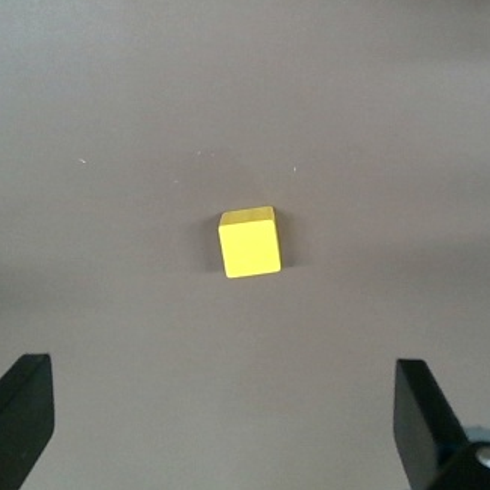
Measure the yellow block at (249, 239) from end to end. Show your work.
Actual span ≈ 5.8 cm
Edge pixels: (245, 210), (254, 275)
Span in the image = √((254 - 245)² + (275 - 210)²) = 66 px
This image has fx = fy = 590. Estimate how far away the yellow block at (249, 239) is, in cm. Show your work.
Distance = focal length · actual span / span in the image = 590 · 5.8 / 66 = 51.8 cm
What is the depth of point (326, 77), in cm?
53.5
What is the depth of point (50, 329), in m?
0.58
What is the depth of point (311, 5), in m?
0.52
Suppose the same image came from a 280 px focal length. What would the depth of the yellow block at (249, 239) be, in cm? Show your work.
Distance = focal length · actual span / span in the image = 280 · 5.8 / 66 = 24.6 cm
